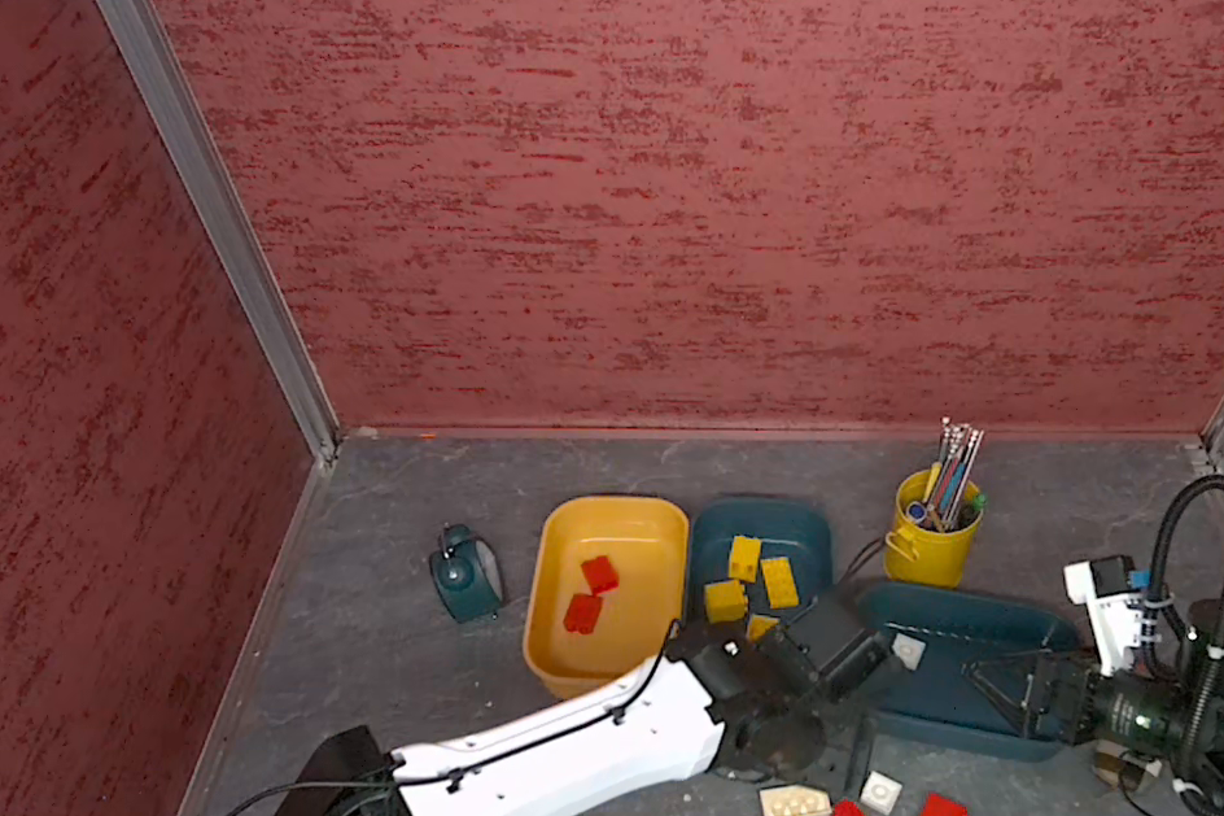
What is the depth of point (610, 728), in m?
0.519
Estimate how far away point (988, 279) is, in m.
1.094
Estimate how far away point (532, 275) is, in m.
1.088
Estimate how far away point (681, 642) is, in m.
0.580
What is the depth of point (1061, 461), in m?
1.240
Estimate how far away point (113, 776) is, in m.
0.857
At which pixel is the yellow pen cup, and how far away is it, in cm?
(930, 542), 101.9 cm
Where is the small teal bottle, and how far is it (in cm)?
(468, 568), 100.6 cm
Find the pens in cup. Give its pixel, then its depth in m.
(961, 446), 1.010 m
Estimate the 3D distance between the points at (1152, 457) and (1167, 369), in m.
0.116
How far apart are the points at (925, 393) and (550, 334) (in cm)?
48.6
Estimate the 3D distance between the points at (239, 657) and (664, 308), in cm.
63.9
